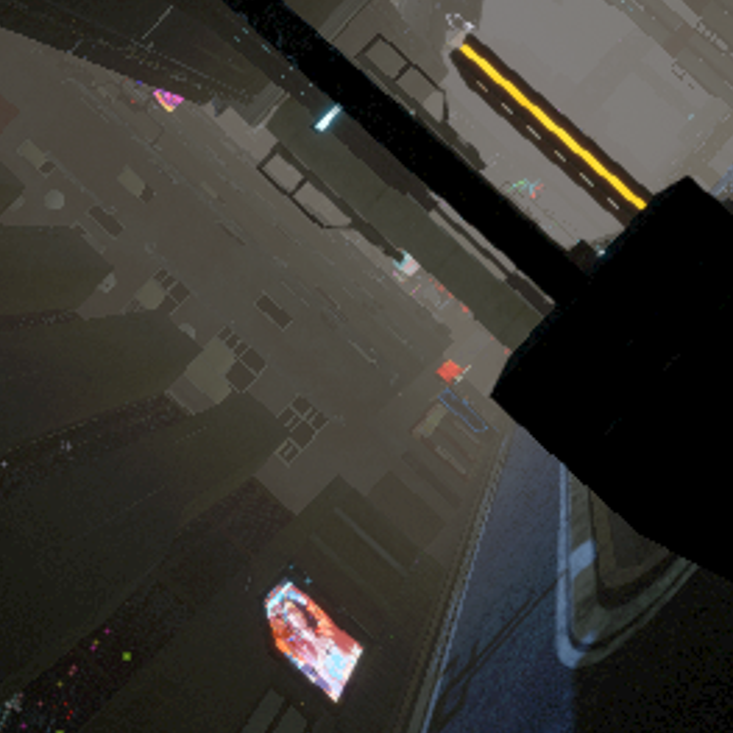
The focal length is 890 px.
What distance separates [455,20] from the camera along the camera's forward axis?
40813 millimetres

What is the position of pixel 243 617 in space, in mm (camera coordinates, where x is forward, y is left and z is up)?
(15752, 1754, -3840)

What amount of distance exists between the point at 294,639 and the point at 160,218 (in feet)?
57.2

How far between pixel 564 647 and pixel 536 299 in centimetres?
755

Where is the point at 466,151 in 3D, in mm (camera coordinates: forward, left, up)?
(17140, -1998, 4255)

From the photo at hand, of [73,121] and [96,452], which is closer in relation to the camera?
[96,452]

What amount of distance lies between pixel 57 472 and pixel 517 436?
16852 millimetres

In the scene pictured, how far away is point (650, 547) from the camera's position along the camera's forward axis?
10.6m

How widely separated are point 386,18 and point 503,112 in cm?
2193

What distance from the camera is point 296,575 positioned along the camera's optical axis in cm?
1759

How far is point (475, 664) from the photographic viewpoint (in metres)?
14.0

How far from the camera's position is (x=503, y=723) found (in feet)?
35.9

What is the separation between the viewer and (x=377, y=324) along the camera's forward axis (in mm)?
35017

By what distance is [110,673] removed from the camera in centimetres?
1497

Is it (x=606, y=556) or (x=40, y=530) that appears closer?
(x=606, y=556)

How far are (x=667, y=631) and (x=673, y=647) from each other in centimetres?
37

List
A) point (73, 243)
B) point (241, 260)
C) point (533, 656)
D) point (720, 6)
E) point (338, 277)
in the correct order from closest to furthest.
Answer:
1. point (533, 656)
2. point (73, 243)
3. point (241, 260)
4. point (338, 277)
5. point (720, 6)

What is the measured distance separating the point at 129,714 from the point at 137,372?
9047mm

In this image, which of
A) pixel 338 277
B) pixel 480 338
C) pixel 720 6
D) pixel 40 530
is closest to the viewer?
pixel 40 530

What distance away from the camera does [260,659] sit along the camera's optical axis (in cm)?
1518

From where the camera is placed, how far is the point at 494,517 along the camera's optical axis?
22.5 meters

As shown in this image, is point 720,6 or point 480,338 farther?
point 480,338

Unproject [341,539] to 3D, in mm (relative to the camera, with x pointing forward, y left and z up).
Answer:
(20229, 330, -3500)
